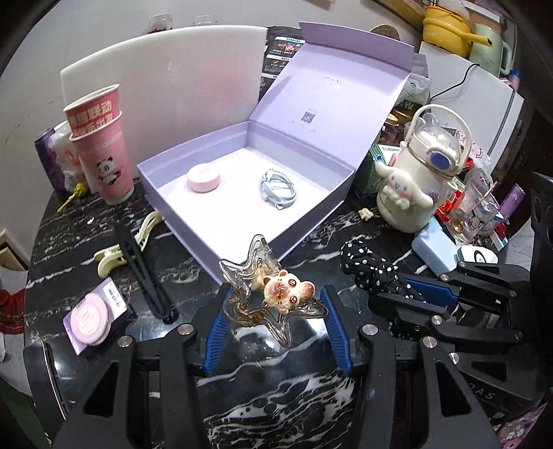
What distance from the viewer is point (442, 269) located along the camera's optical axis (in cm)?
23.2

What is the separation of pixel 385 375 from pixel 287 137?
0.340 metres

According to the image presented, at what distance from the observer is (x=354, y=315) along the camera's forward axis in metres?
0.088

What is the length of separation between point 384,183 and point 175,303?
302 mm

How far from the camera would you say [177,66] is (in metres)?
0.218

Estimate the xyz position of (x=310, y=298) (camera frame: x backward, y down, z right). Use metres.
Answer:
(-0.093, 0.030, 0.016)

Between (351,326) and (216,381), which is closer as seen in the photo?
(351,326)

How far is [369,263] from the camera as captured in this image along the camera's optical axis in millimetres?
128

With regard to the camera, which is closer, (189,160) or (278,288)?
(278,288)

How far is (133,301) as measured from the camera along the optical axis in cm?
18.3

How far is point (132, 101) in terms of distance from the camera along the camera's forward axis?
21.9 cm

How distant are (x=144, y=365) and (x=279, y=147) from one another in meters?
0.355

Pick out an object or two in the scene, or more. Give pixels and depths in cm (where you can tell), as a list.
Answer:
- pink round case (203, 178): 28.5 cm
- lilac box (242, 180): 32.3 cm
- coiled pale cable (278, 188)
- black marble table (311, 397): 14.8 cm
- stacked pink paper cups (104, 152): 19.7 cm

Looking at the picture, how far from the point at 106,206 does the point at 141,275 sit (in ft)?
0.581

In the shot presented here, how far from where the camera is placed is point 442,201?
0.734 feet

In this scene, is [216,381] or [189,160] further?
[189,160]

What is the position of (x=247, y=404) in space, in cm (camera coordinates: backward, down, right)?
(-14.0, 14.8, -2.4)

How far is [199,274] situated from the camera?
0.218m
